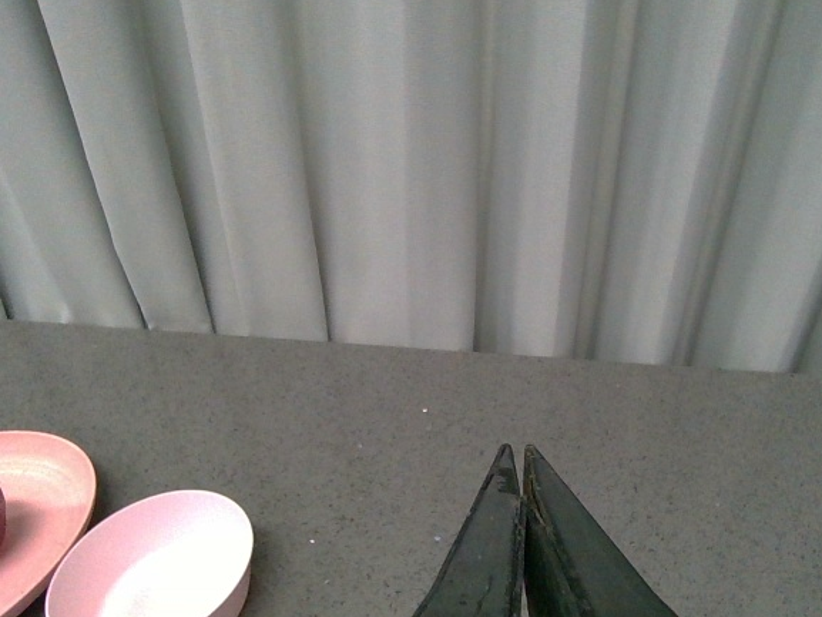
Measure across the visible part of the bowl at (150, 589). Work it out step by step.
Real size ≈ 12.0 cm
Opposite edges: (51, 578), (248, 578)
Size in the image = 248 - 51 = 197 px
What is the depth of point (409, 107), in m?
0.53
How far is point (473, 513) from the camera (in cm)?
8.1
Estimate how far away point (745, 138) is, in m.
0.58
